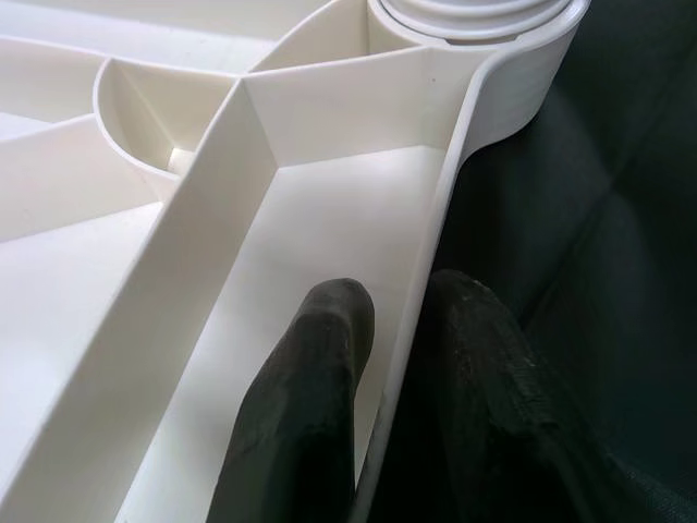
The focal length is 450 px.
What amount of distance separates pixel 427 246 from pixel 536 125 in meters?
0.089

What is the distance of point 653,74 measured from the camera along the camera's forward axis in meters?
0.148

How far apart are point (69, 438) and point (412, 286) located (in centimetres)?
7.9

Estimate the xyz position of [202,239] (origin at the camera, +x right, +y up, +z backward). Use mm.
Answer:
(-44, 6, -128)

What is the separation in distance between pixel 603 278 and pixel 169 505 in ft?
0.418

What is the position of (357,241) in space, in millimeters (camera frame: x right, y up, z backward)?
(1, 5, -138)

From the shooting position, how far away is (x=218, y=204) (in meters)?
0.133

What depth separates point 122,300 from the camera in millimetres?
101

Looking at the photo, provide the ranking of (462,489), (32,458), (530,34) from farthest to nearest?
(530,34)
(32,458)
(462,489)

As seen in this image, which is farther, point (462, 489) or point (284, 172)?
point (284, 172)

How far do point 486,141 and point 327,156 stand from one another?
5.3cm

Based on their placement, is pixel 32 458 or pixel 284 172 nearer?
pixel 32 458

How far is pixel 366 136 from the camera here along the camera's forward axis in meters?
0.146

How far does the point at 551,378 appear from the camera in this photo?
0.061 m

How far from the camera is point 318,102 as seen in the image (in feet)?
0.447

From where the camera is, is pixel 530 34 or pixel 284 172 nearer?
pixel 530 34

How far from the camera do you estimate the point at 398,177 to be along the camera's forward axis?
0.471 feet

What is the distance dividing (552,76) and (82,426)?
0.152m

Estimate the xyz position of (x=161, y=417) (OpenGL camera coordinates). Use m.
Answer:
(-0.053, -0.044, -0.122)

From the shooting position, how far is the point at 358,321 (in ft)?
0.268

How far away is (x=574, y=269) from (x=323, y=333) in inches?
3.30

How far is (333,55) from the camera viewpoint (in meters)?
0.159

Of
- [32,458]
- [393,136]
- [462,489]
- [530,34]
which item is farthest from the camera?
[393,136]
